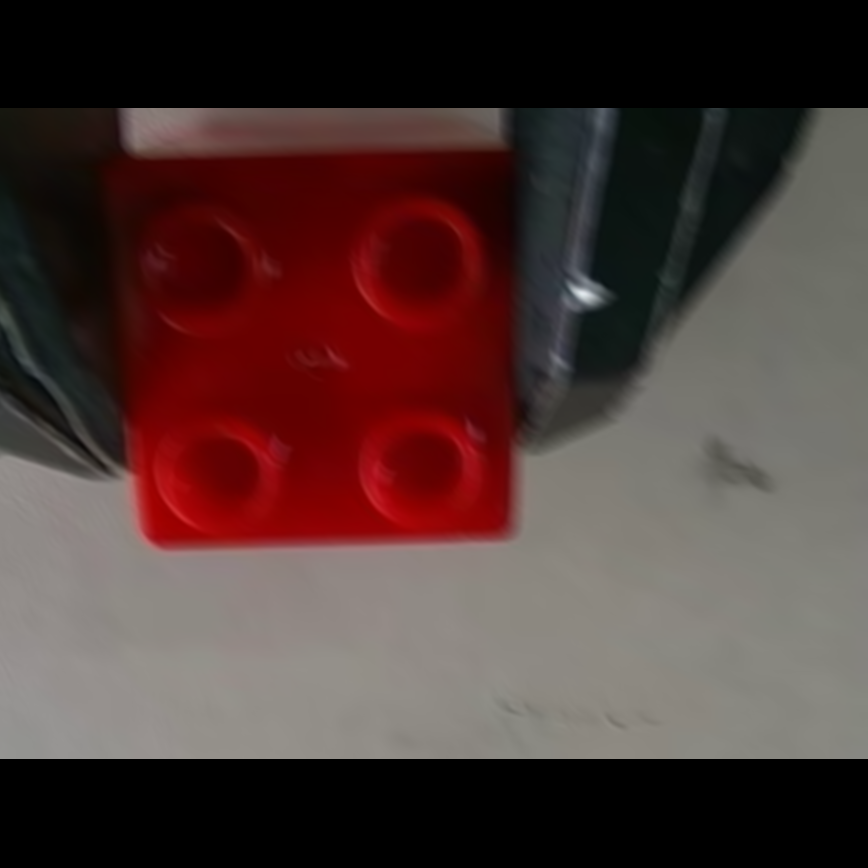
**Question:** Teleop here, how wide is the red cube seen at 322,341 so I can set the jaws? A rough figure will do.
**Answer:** 3 cm

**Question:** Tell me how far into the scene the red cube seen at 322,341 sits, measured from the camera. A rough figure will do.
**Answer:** 8 cm

